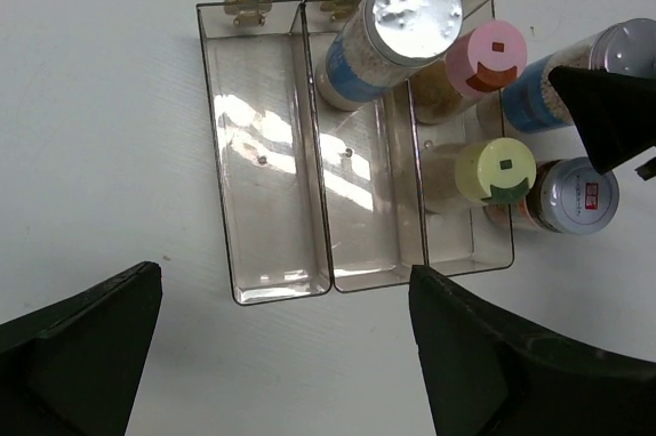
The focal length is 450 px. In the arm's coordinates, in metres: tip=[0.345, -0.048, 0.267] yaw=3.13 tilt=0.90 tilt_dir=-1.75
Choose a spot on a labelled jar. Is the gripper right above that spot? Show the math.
Labelled jar: at (580, 194)
Going straight down, the gripper lands at: (238, 243)
Gap right in the picture: about 0.256 m
Gap up in the picture: about 0.039 m
Picture right, in the arm's axes = (cos(yaw), sin(yaw)) = (cos(3.13), sin(3.13)) = (-1.000, 0.012)
Picture up, in the arm's axes = (-sin(yaw), cos(yaw)) = (-0.012, -1.000)
Move = gap right * picture right + gap up * picture up = 0.256 * (-1.000, 0.012) + 0.039 * (-0.012, -1.000) = (-0.256, -0.036) m
Target = tip + move = (0.345, -0.048) + (-0.256, -0.036) = (0.089, -0.084) m
Distance to move = sqrt((-0.256)^2 + (-0.036)^2) = 0.259 m
Lined up (within 0.02 m)? 0.259 >= 0.02, so no
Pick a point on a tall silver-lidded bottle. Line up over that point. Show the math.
Tall silver-lidded bottle: at (405, 14)
Going straight down, the gripper lands at: (238, 243)
Gap right in the picture: about 0.086 m
Gap up in the picture: about 0.138 m
Picture right, in the arm's axes = (cos(yaw), sin(yaw)) = (cos(3.13), sin(3.13)) = (-1.000, 0.012)
Picture up, in the arm's axes = (-sin(yaw), cos(yaw)) = (-0.012, -1.000)
Move = gap right * picture right + gap up * picture up = 0.086 * (-1.000, 0.012) + 0.138 * (-0.012, -1.000) = (-0.088, -0.137) m
Target = tip + move = (0.345, -0.048) + (-0.088, -0.137) = (0.257, -0.185) m
Distance to move = sqrt((-0.088)^2 + (-0.137)^2) = 0.163 m
Lined up to begin with (within 0.02 m)? 0.163 >= 0.02, so no
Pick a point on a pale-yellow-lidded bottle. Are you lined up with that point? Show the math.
Pale-yellow-lidded bottle: at (495, 168)
Going straight down, the gripper lands at: (238, 243)
Gap right in the picture: about 0.173 m
Gap up in the picture: about 0.056 m
Picture right, in the arm's axes = (cos(yaw), sin(yaw)) = (cos(3.13), sin(3.13)) = (-1.000, 0.012)
Picture up, in the arm's axes = (-sin(yaw), cos(yaw)) = (-0.012, -1.000)
Move = gap right * picture right + gap up * picture up = 0.173 * (-1.000, 0.012) + 0.056 * (-0.012, -1.000) = (-0.174, -0.054) m
Target = tip + move = (0.345, -0.048) + (-0.174, -0.054) = (0.171, -0.102) m
Distance to move = sqrt((-0.174)^2 + (-0.054)^2) = 0.182 m
Lined up (within 0.02 m)? 0.182 >= 0.02, so no
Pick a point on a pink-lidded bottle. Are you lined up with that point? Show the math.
Pink-lidded bottle: at (485, 56)
Going straight down, the gripper lands at: (238, 243)
Gap right in the picture: about 0.163 m
Gap up in the picture: about 0.133 m
Picture right, in the arm's axes = (cos(yaw), sin(yaw)) = (cos(3.13), sin(3.13)) = (-1.000, 0.012)
Picture up, in the arm's axes = (-sin(yaw), cos(yaw)) = (-0.012, -1.000)
Move = gap right * picture right + gap up * picture up = 0.163 * (-1.000, 0.012) + 0.133 * (-0.012, -1.000) = (-0.165, -0.131) m
Target = tip + move = (0.345, -0.048) + (-0.165, -0.131) = (0.180, -0.179) m
Distance to move = sqrt((-0.165)^2 + (-0.131)^2) = 0.211 m
Lined up (within 0.02 m)? 0.211 >= 0.02, so no
